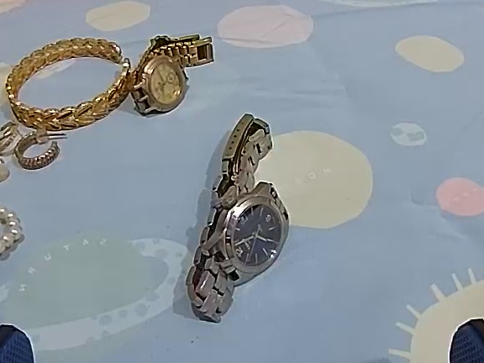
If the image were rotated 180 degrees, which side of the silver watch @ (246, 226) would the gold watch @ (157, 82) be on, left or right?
right
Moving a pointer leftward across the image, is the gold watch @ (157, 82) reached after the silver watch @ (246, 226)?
yes
